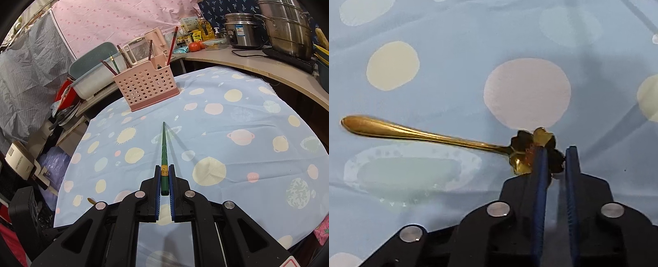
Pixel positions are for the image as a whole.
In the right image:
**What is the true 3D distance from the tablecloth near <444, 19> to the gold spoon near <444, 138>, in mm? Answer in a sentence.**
The tablecloth near <444, 19> and the gold spoon near <444, 138> are 85 millimetres apart.

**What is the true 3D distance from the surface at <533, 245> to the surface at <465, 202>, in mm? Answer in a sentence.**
The surface at <533, 245> and the surface at <465, 202> are 64 millimetres apart.

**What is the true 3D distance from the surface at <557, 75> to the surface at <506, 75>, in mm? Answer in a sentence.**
The surface at <557, 75> and the surface at <506, 75> are 29 millimetres apart.

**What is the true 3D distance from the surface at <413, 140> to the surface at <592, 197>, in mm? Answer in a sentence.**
The surface at <413, 140> and the surface at <592, 197> are 95 millimetres apart.

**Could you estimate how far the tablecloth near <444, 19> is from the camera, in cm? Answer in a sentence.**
The tablecloth near <444, 19> appears at a camera distance of 18.0 centimetres.

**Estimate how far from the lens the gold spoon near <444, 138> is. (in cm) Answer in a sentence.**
The gold spoon near <444, 138> sits 14.6 centimetres from the camera.

